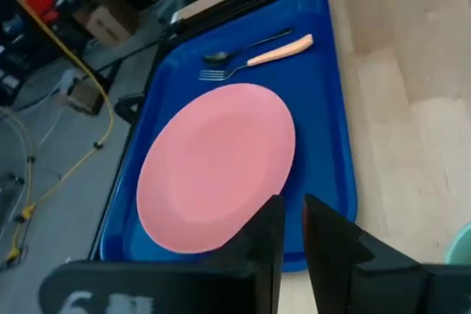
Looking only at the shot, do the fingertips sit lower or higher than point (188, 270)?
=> higher
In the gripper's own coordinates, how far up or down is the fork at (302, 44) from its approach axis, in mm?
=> 75 millimetres up
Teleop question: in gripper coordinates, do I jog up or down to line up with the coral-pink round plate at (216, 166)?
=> down
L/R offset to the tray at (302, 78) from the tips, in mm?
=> 44 millimetres right
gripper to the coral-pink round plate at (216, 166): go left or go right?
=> left
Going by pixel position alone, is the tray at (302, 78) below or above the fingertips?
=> above
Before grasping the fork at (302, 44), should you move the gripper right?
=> yep
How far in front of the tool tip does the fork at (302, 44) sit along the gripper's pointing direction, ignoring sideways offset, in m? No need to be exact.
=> 0.37 metres
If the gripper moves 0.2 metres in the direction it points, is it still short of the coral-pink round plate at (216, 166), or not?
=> yep
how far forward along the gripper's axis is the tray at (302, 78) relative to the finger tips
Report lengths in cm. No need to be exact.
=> 34 centimetres
